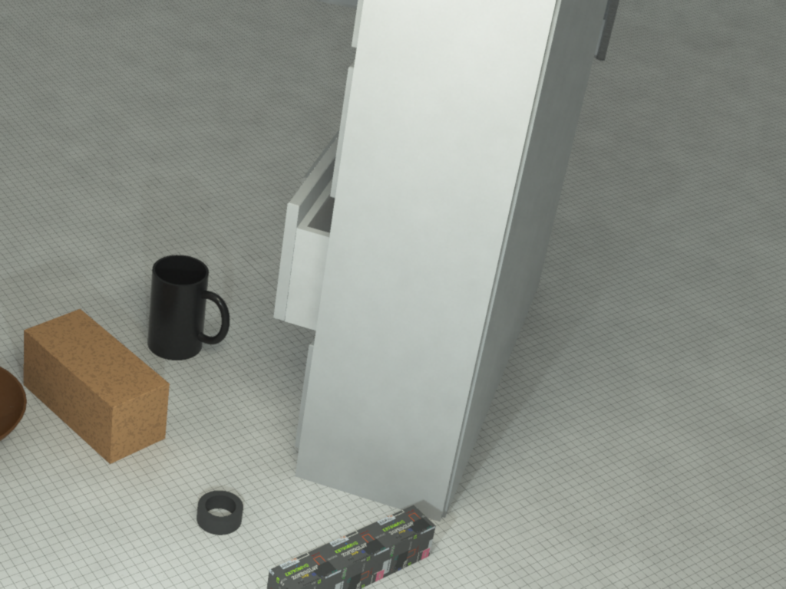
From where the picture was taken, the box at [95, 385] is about 1.57 m away.
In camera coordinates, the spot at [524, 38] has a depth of 1.28 m.
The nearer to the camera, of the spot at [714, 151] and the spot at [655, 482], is the spot at [655, 482].
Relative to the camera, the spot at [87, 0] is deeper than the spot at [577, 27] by 1.05 m.
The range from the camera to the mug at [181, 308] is 1.72 m.
